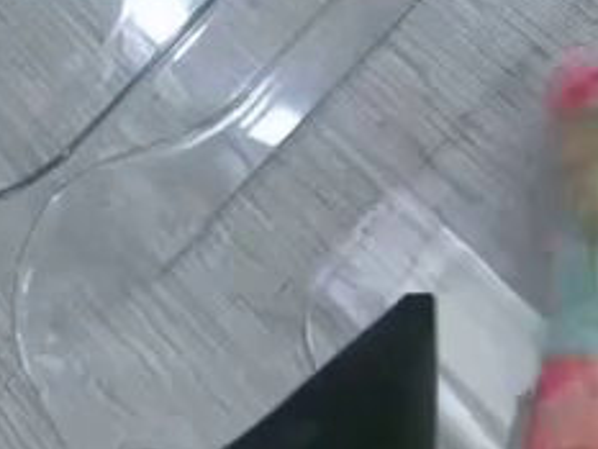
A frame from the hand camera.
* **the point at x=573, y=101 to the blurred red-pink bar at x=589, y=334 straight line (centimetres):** 7.2
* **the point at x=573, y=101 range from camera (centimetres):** 24.7
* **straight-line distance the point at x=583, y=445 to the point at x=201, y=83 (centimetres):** 18.4
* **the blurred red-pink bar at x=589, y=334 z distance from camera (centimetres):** 22.8
